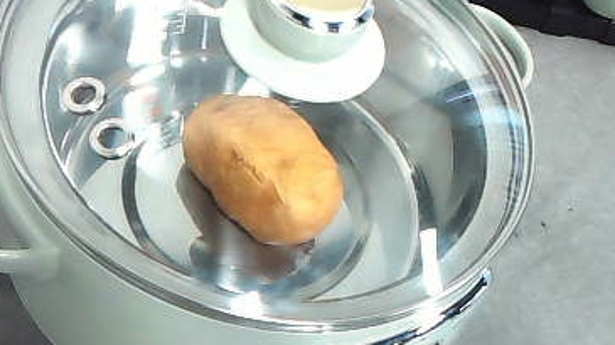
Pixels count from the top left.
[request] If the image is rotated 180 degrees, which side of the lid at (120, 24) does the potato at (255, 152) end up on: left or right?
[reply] left
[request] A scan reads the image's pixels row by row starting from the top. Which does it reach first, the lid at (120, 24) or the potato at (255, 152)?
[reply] the lid
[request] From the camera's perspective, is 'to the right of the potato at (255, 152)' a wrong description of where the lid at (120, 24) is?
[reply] yes
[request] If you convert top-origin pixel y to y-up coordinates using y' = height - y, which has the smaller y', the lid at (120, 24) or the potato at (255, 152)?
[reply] the potato
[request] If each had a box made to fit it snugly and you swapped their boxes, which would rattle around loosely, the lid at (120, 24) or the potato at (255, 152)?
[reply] the potato
